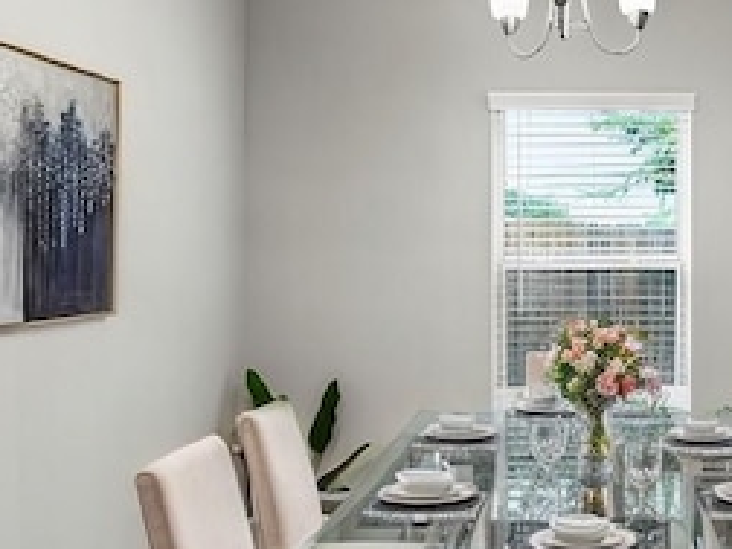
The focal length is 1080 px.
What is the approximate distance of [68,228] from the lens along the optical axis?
3.30 m

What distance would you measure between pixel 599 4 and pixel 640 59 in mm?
312

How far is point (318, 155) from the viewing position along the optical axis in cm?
497

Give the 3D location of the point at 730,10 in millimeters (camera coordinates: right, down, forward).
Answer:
(1629, -1189, 4661)

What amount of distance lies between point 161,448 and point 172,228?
80 cm

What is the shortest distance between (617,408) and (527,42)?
188 centimetres

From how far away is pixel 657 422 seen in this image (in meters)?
3.44

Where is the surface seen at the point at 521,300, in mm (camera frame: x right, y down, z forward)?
(709, 119, 4882)

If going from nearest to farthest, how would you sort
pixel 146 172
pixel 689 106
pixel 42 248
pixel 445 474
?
pixel 445 474, pixel 42 248, pixel 146 172, pixel 689 106

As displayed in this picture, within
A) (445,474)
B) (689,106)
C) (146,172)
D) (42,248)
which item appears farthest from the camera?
(689,106)

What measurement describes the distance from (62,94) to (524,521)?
5.93ft

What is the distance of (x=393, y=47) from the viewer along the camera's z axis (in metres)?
4.91

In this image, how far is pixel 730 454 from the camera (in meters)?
2.92

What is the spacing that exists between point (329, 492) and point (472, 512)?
2191 millimetres

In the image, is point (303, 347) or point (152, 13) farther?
point (303, 347)

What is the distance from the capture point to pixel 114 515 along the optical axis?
11.9ft

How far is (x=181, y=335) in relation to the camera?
423 centimetres

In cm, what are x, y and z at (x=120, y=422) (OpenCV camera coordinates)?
(-76, 47, 367)

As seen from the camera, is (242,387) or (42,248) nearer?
(42,248)

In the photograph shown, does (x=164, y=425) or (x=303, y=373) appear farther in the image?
(x=303, y=373)

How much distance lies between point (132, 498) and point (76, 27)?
152 centimetres

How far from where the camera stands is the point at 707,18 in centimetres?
468

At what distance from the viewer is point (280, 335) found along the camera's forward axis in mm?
4998
